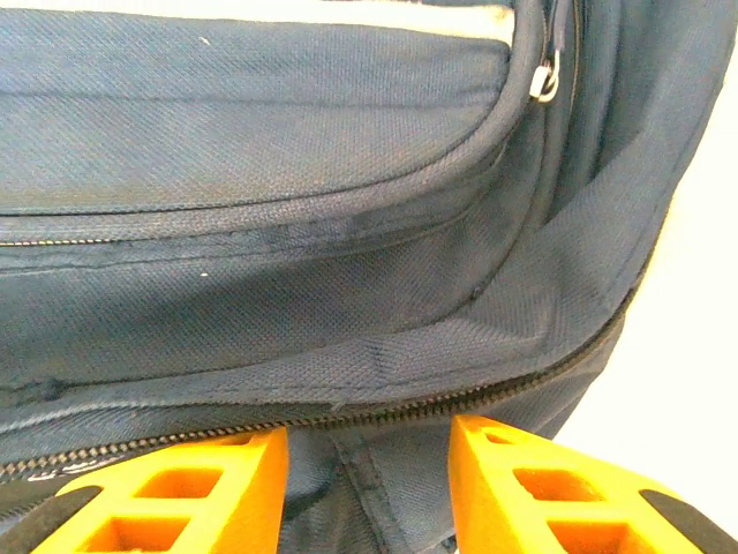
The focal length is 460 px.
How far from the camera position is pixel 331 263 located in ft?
0.304

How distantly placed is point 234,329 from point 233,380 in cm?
1.0

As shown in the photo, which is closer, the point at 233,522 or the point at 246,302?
the point at 233,522

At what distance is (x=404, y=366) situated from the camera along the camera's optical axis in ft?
0.289

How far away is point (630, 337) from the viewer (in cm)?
16.9

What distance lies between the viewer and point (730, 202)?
163 millimetres

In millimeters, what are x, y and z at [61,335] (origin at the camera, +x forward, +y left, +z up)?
(80, 54, -11)

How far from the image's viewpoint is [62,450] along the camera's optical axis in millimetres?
77

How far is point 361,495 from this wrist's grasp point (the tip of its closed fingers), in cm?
1.8

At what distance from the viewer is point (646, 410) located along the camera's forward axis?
0.162 m

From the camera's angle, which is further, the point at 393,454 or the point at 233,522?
the point at 393,454

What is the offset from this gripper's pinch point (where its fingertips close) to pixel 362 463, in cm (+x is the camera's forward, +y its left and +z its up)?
(0.7, 0.1, -0.8)

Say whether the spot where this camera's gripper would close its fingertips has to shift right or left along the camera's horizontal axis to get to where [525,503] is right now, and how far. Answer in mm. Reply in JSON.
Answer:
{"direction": "right", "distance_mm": 21}

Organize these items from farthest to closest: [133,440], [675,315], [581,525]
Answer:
[675,315] > [133,440] > [581,525]

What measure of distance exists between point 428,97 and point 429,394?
6.4cm

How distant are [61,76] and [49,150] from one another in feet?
0.052

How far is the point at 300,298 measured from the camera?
9.3 cm

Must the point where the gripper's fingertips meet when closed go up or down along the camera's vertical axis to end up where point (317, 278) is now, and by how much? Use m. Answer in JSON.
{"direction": "up", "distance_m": 0.033}

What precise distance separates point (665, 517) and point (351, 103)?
0.089 metres

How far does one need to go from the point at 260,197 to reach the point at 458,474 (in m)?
0.064

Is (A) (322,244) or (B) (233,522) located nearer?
(B) (233,522)

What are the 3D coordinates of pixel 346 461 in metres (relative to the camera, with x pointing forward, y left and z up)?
(0.100, 0.004, -0.041)

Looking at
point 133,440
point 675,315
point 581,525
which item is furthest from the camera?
point 675,315

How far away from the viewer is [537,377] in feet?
0.317

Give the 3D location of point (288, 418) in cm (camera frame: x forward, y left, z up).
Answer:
(8.4, 1.4, -2.7)

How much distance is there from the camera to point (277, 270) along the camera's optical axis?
0.088 m
